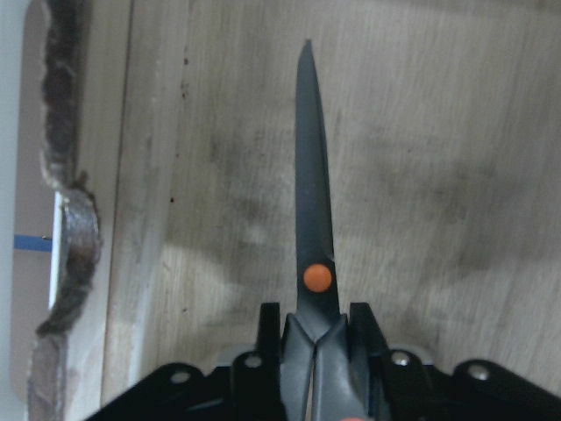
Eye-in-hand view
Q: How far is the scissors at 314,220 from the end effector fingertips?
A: My estimate: 56 millimetres.
